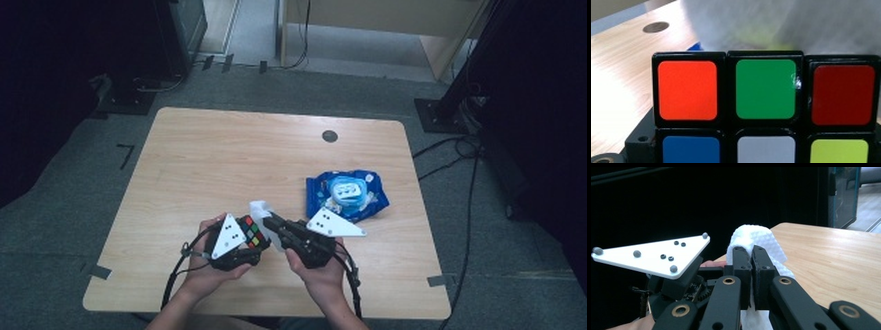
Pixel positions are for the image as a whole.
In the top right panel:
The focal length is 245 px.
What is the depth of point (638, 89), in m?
0.307
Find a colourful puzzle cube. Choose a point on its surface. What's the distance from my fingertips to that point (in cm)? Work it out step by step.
Where the fingertips would meet: pixel (747, 116), depth ≈ 11.2 cm
Colourful puzzle cube: pixel (765, 151), depth ≈ 7.0 cm
Ahead = object depth − fingertip depth = 7.0 − 11.2 = -4.2 cm
Right of the fingertips ≈ 0.2 cm
Down from the fingertips ≈ 0.9 cm
Distance = √(ahead² + right² + down²) = √((-4.2)² + 0.2² + 0.9²) = 4.3 cm
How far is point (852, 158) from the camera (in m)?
0.069
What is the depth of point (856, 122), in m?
0.068
